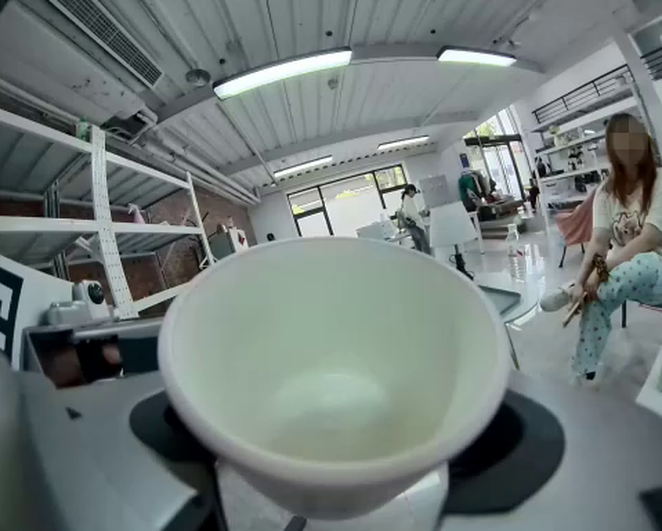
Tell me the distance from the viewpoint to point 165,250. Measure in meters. 1.81 m
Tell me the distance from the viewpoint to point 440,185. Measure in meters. 5.02 m
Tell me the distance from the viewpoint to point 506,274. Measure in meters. 0.76 m
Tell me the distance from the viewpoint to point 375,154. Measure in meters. 4.79 m
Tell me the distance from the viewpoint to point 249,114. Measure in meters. 2.23 m
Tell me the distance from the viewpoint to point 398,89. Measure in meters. 2.45 m
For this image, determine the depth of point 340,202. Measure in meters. 4.88 m
